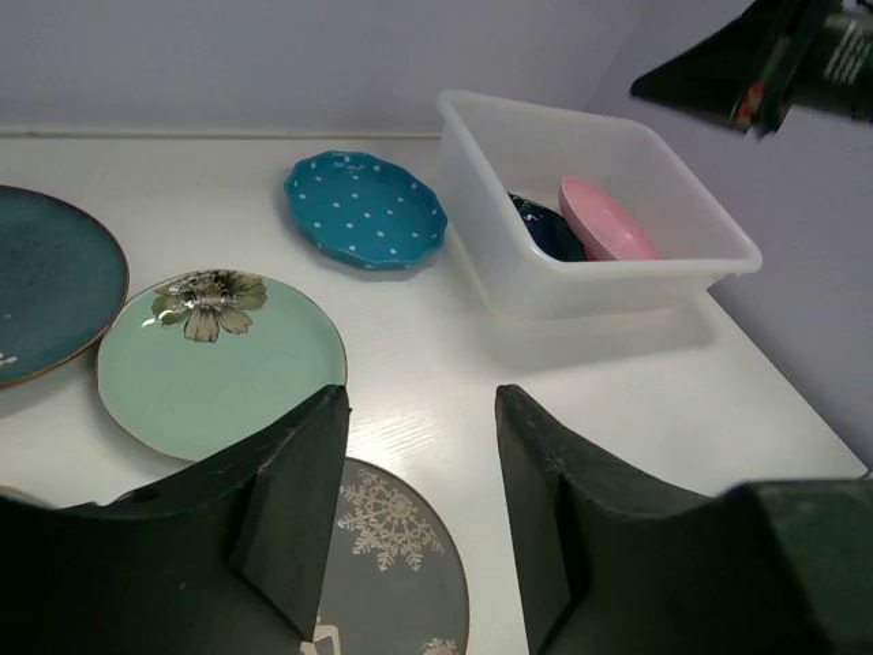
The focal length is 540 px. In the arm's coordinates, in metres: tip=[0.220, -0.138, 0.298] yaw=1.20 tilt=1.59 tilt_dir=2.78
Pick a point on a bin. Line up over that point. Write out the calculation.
Bin: pixel (600, 277)
Where the gripper would land: (285, 623)
Error right in the picture ≈ 0.245 m
Error up in the picture ≈ 0.311 m
Picture right, in the arm's axes = (cos(yaw), sin(yaw)) = (cos(1.20), sin(1.20)) = (0.362, 0.932)
Picture up, in the arm's axes = (-sin(yaw), cos(yaw)) = (-0.932, 0.362)
Move = error right × picture right + error up × picture up = 0.245 × (0.362, 0.932) + 0.311 × (-0.932, 0.362) = (-0.201, 0.341) m
Goal = tip + move = (0.220, -0.138) + (-0.201, 0.341) = (0.019, 0.203) m
Distance to move = √((-0.201)² + 0.341²) = 0.396 m
Lined up before the move (within 0.02 m)? 0.396 ≥ 0.02, so no
